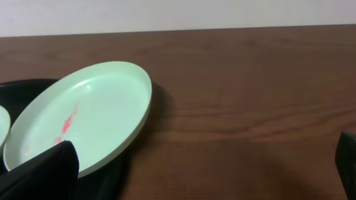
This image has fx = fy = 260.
Give me the side offset to the plate at 81,115, measured from the fingertips. Answer in centimetres. Tell me briefly. Probably 15.6 cm left.
